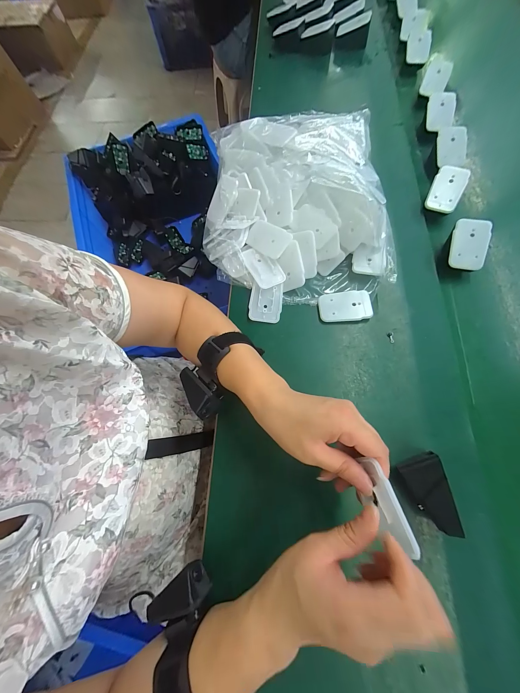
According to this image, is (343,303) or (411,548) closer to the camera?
(411,548)

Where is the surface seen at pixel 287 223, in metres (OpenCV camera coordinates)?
(0.039, -0.179, 0.362)

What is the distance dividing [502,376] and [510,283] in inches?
5.28

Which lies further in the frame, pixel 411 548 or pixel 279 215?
pixel 279 215

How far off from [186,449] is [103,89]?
2166mm

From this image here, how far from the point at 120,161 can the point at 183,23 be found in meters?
1.353

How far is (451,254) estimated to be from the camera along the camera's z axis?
33.7cm

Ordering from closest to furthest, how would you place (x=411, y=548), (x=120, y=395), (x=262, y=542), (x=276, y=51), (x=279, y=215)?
(x=411, y=548) < (x=120, y=395) < (x=262, y=542) < (x=279, y=215) < (x=276, y=51)

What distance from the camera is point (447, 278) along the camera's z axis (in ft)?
1.175

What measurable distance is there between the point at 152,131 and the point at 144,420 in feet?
2.464

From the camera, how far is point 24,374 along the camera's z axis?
16.4 centimetres

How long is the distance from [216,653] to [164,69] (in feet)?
8.048

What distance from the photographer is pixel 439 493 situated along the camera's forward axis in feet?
0.769

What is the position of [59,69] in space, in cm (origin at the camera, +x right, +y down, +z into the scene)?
(-115.4, -159.9, 143.0)

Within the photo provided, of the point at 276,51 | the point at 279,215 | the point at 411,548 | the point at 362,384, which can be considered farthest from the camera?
the point at 276,51

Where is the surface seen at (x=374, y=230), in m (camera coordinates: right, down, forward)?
(0.150, -0.153, 0.325)

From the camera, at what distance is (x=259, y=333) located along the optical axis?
34.7 cm

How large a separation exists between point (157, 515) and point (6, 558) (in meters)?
0.191

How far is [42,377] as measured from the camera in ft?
0.569

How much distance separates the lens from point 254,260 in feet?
1.193

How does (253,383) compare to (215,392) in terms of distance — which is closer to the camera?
(253,383)

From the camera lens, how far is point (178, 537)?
35.1 centimetres

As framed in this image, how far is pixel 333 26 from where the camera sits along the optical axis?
0.509 metres
